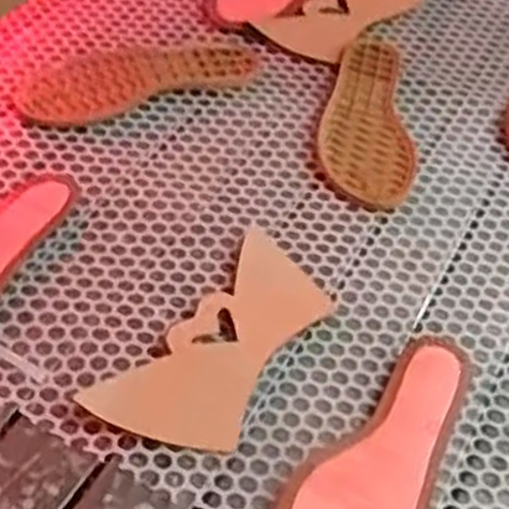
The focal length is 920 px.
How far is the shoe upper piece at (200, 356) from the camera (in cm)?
64.5
